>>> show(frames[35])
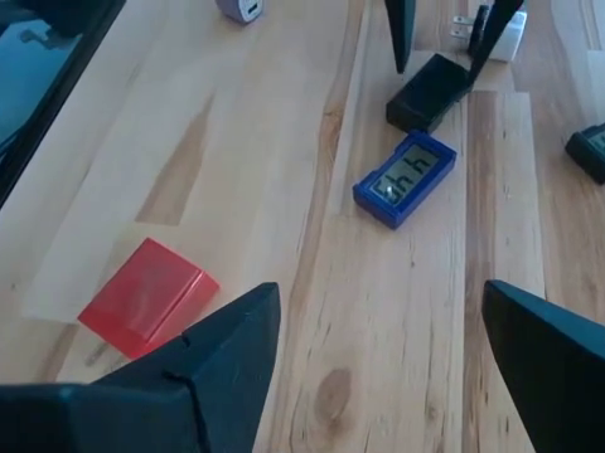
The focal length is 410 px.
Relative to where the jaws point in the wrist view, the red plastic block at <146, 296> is 54 millimetres down.
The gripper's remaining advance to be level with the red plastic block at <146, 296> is 92 millimetres.
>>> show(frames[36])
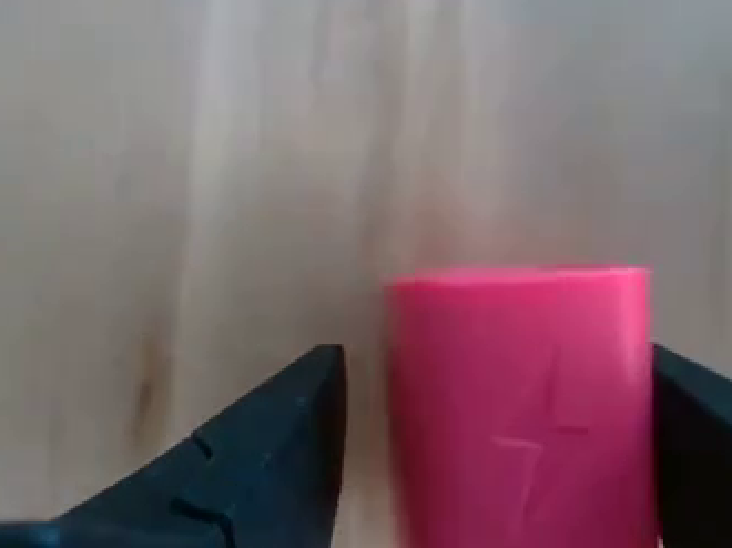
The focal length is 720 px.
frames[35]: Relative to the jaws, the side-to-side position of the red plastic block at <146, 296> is 118 millimetres left.
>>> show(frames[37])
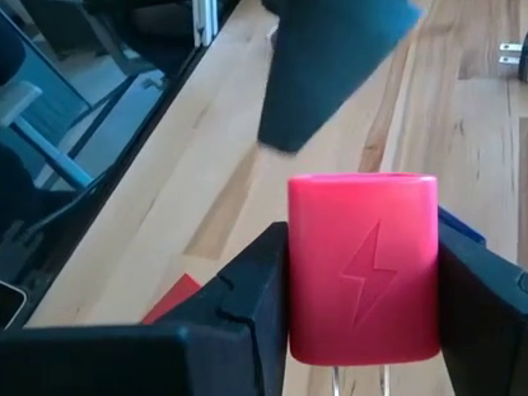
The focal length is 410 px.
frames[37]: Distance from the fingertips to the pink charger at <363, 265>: 26 millimetres.
